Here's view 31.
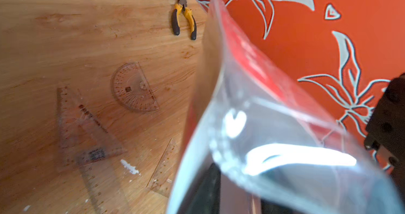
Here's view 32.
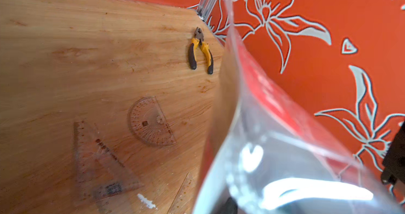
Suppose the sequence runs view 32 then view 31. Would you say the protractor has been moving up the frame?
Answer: Yes.
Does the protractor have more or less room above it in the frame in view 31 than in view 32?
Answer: Less.
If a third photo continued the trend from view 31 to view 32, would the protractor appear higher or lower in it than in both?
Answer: Lower.
